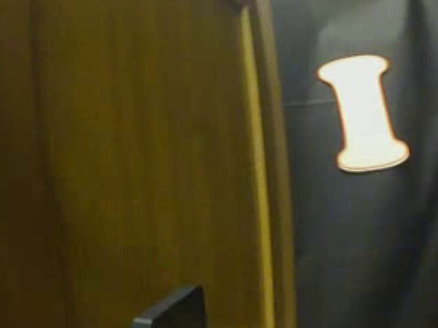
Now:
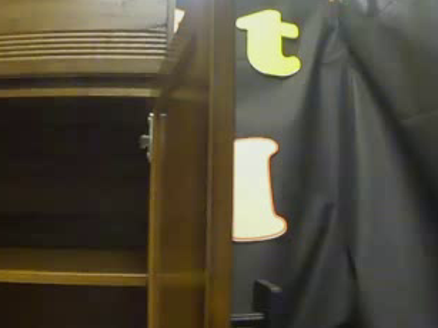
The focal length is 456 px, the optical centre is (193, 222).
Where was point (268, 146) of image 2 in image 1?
[376, 63]
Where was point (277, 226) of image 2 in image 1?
[397, 152]
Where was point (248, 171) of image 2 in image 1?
[356, 92]
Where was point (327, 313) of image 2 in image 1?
out of view
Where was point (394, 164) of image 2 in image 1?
out of view
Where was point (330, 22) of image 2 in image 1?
out of view
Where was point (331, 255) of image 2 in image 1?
out of view
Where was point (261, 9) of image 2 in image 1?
out of view
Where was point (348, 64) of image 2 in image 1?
out of view
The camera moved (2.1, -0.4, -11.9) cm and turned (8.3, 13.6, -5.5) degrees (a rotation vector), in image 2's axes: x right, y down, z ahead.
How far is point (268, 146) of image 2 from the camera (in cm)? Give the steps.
In image 1: (376, 63)
Lens distortion: too large to triangulate
Depth by eye ≈ 128.8 cm
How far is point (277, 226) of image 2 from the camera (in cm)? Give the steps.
In image 1: (397, 152)
Lens distortion: too large to triangulate
Depth by eye ≈ 127.6 cm
